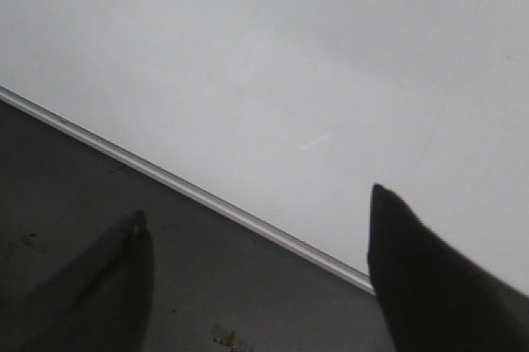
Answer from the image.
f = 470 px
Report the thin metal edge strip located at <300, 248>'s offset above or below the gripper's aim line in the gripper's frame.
Down 22.1 cm.
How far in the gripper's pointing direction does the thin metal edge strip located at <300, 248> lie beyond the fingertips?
29.6 cm.
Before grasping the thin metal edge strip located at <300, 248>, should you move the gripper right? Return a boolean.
True
